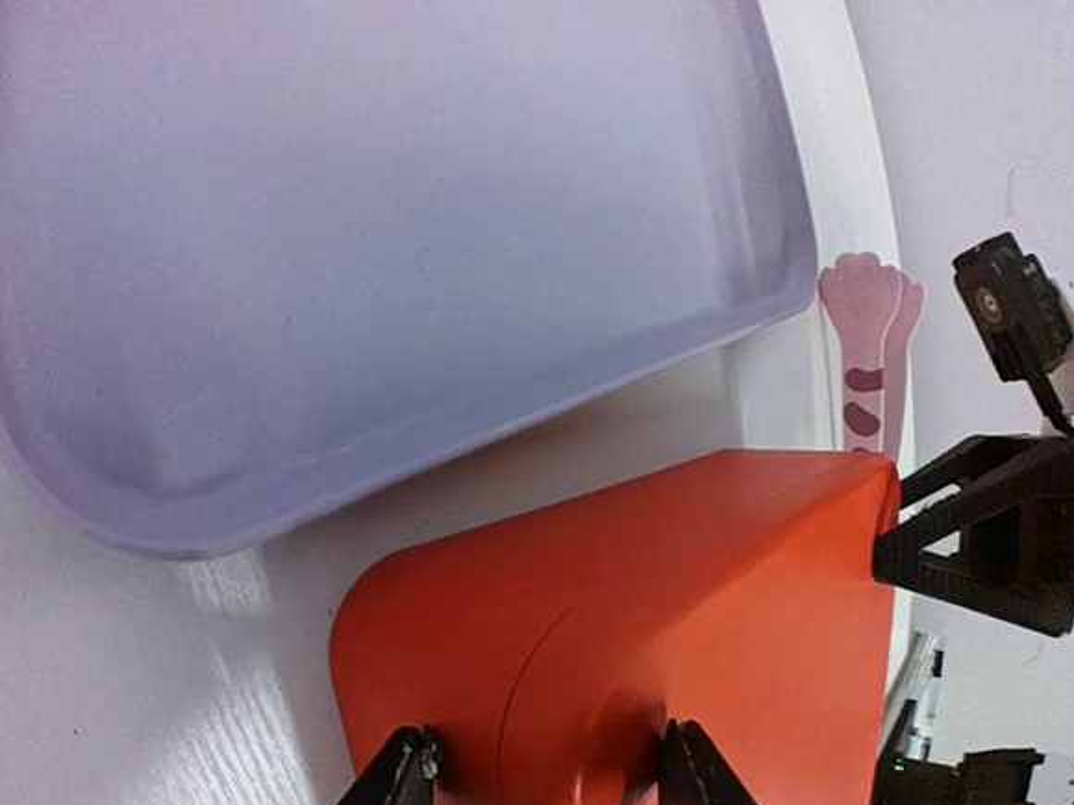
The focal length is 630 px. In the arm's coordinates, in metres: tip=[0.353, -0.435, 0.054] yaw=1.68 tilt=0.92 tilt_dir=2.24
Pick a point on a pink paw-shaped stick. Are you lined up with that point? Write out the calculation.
Pink paw-shaped stick: pixel (869, 343)
Going straight down, the gripper lands at: (543, 758)
Error right in the picture ≈ 0.274 m
Error up in the picture ≈ 0.101 m
Picture right, in the arm's axes = (cos(yaw), sin(yaw)) = (cos(1.68), sin(1.68)) = (-0.109, 0.994)
Picture up, in the arm's axes = (-sin(yaw), cos(yaw)) = (-0.994, -0.109)
Move = error right × picture right + error up × picture up = 0.274 × (-0.109, 0.994) + 0.101 × (-0.994, -0.109) = (-0.130, 0.261) m
Target = tip + move = (0.353, -0.435) + (-0.130, 0.261) = (0.223, -0.174) m
Distance to move = √((-0.130)² + 0.261²) = 0.292 m
Lined up (within 0.02 m)? 0.292 ≥ 0.02, so no
